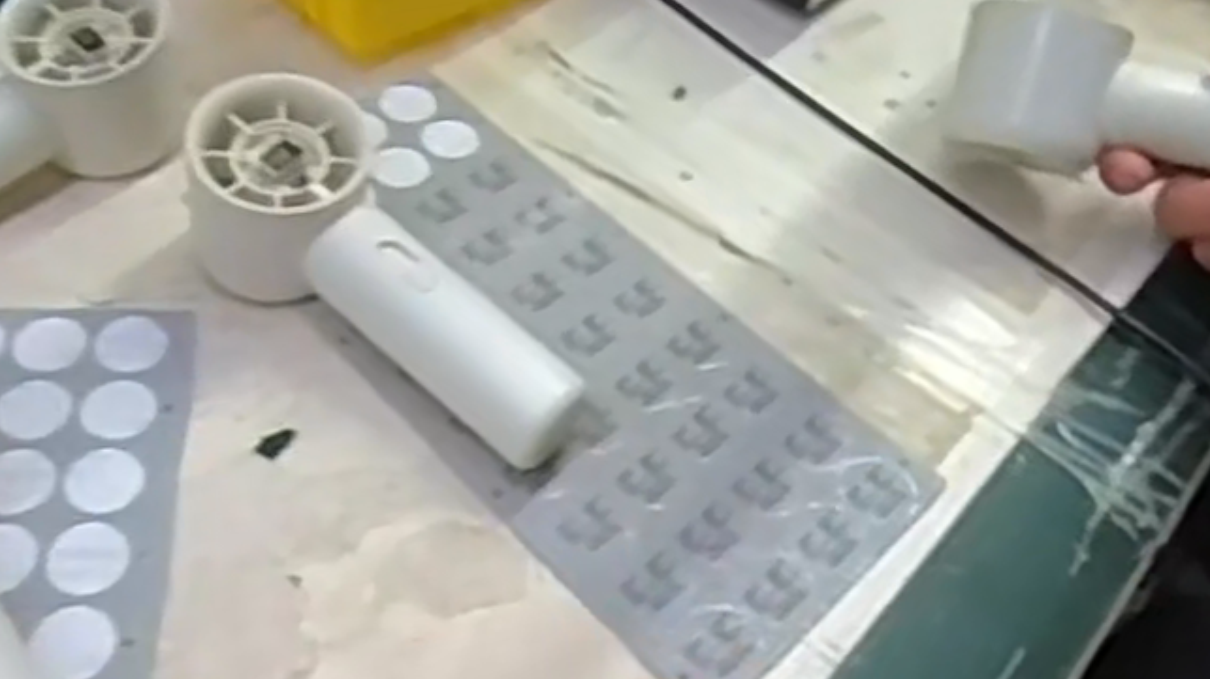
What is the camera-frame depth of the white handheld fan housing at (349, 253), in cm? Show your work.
Opposite edges: (183, 138), (583, 383)
Actual span parallel to the image plane ≈ 14.7 cm
Span in the image = sqrt((583 - 183)^2 + (383 - 138)^2) = 469 px
Focal length ≈ 1310 px
Depth = focal length * actual span / span in the image = 1310 * 14.7 / 469 = 41.1 cm
